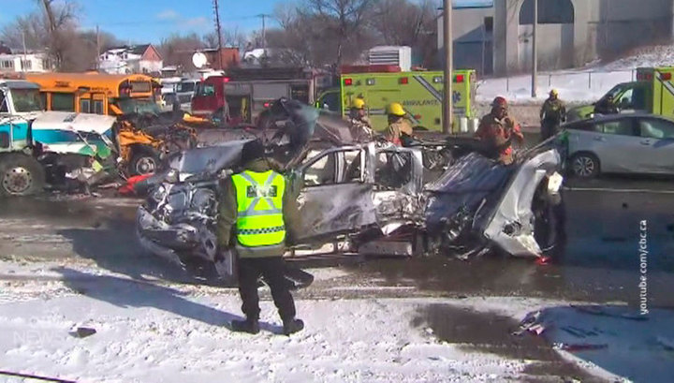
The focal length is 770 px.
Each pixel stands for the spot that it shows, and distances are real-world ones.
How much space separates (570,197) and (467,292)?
20.2ft

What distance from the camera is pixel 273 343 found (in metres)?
6.03

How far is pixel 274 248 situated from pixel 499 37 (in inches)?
2205

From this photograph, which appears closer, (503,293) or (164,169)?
(503,293)

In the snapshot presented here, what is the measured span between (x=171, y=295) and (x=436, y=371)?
3107mm

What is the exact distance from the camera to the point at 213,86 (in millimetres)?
27812

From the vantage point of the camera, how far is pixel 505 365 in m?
5.54

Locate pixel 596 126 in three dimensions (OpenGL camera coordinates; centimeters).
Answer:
(508, 126, -1507)

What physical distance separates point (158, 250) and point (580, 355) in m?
4.67

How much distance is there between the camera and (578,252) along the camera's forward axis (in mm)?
9234

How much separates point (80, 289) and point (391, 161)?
3.74 meters

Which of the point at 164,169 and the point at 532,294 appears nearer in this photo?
the point at 532,294

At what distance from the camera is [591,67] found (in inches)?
2135

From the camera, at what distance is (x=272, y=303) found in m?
7.12

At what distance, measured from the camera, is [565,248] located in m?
9.41

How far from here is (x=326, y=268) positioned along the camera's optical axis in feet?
28.5

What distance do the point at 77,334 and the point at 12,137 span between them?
890 cm

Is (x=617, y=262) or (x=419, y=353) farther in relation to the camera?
(x=617, y=262)

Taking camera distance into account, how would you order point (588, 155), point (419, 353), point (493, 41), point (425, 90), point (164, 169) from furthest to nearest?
point (493, 41) → point (425, 90) → point (588, 155) → point (164, 169) → point (419, 353)

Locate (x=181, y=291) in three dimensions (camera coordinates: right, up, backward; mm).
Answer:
(-1553, -998, -7676)

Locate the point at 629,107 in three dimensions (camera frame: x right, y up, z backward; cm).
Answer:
(830, 239, -2186)

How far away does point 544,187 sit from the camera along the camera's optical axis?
8.78 meters

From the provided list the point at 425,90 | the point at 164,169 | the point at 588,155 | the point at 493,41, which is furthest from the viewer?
the point at 493,41
